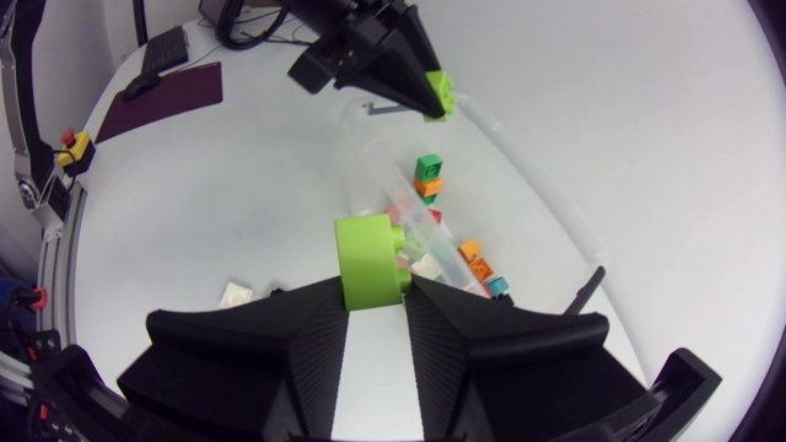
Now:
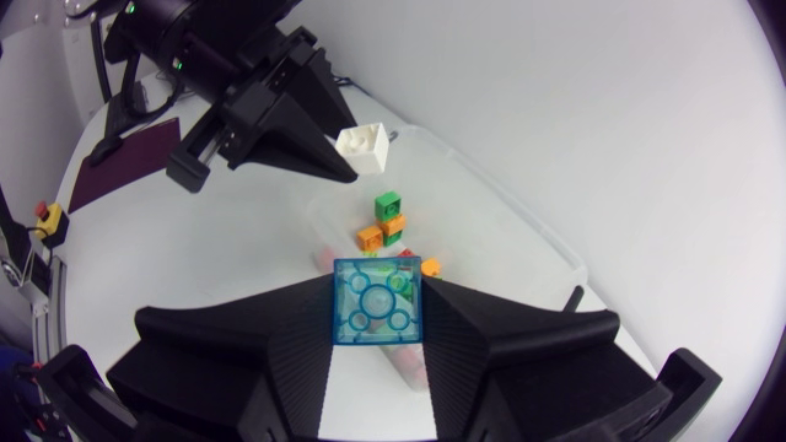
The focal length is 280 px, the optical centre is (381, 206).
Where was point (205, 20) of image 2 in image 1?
out of view
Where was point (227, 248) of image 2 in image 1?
[261, 189]
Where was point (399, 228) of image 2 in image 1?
[435, 192]
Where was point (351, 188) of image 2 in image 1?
[397, 146]
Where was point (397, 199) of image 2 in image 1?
[438, 162]
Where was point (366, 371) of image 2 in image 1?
[385, 325]
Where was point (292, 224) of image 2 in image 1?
[329, 174]
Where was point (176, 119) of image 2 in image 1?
[218, 64]
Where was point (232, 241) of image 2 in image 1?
[267, 183]
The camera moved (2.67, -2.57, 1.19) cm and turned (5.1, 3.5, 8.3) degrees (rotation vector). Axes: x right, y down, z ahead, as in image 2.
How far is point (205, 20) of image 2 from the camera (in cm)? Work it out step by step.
In image 1: out of view, so can't triangulate
Depth by eye ≈ 9.5 cm
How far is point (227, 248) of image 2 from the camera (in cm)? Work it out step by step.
In image 1: (261, 189)
Lens distortion: too large to triangulate
Depth by eye ≈ 37.4 cm
